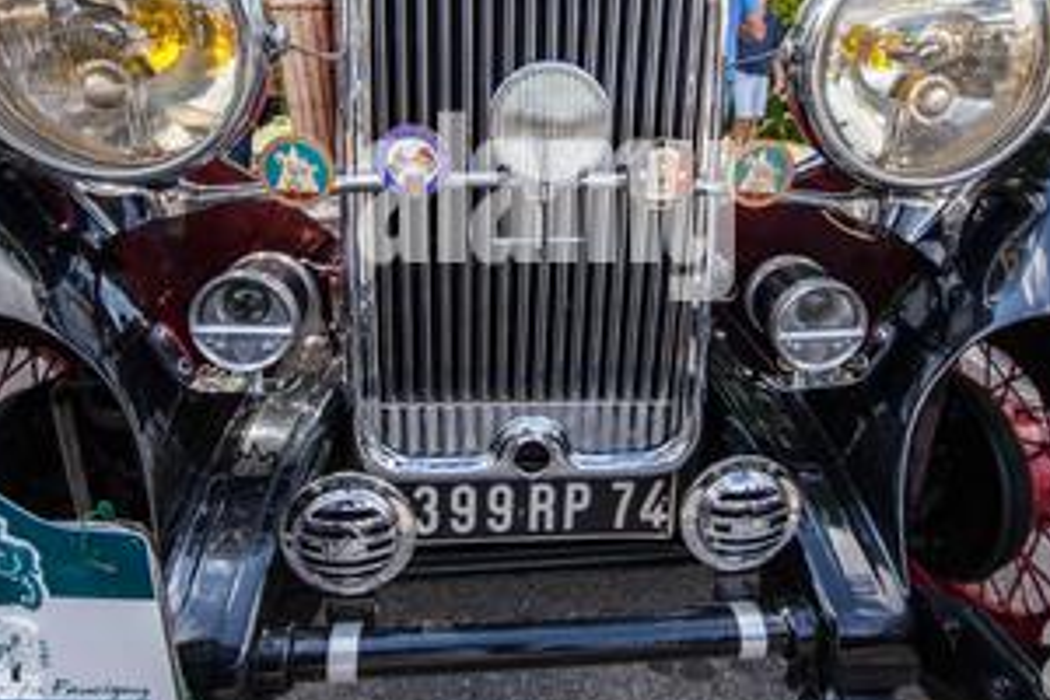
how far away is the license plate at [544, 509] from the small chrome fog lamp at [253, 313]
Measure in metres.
0.360
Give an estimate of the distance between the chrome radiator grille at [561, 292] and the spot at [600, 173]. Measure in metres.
0.132
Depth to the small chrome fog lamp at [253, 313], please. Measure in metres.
1.075
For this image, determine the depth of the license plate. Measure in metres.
1.084
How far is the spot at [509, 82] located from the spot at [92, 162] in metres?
0.403
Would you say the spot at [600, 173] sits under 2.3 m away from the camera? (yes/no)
Yes.
